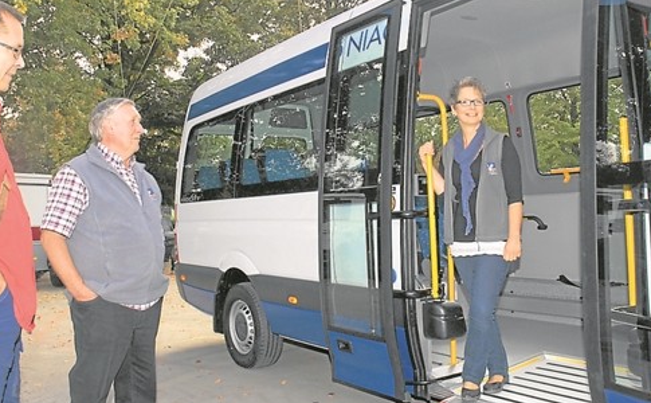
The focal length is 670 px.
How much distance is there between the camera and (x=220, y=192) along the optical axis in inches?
267

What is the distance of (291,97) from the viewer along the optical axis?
18.7 ft

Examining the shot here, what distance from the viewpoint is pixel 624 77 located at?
2882mm

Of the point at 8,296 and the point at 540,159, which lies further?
the point at 540,159

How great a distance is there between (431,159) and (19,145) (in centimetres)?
2002

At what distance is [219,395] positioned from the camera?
5.78 metres

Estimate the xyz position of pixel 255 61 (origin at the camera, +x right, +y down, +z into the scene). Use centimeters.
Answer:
(-66, -134, 643)

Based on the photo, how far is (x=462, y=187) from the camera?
4.23m

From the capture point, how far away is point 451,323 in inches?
164

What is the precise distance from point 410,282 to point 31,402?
3.58 metres

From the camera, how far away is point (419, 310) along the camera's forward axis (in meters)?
4.21

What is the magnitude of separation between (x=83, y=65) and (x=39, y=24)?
9.03ft

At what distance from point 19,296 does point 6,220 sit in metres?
0.30

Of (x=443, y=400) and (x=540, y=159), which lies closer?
(x=443, y=400)

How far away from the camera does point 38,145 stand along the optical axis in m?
20.4

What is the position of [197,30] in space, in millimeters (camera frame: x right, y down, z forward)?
(-4158, -5583, 22023)

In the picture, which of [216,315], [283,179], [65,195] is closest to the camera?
[65,195]

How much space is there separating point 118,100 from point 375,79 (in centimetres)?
167

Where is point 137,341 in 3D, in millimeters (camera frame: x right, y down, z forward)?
(-1061, 792, 3817)

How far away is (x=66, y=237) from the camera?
348cm

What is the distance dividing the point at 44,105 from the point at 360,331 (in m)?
13.6

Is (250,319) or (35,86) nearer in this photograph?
(250,319)

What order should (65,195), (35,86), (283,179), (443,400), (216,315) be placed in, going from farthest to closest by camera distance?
1. (35,86)
2. (216,315)
3. (283,179)
4. (443,400)
5. (65,195)
